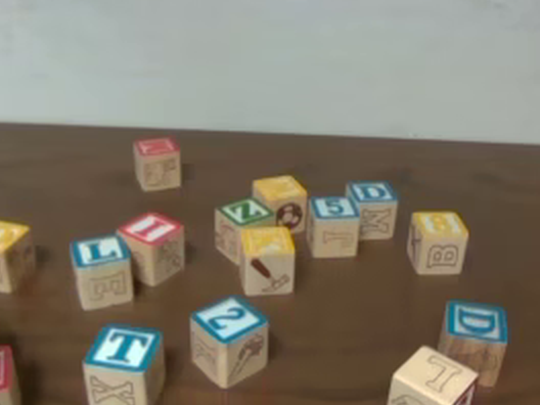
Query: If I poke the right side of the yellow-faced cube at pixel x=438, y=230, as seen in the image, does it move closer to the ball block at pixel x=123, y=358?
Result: yes
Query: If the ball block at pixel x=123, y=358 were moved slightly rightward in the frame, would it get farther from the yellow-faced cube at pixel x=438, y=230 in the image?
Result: no
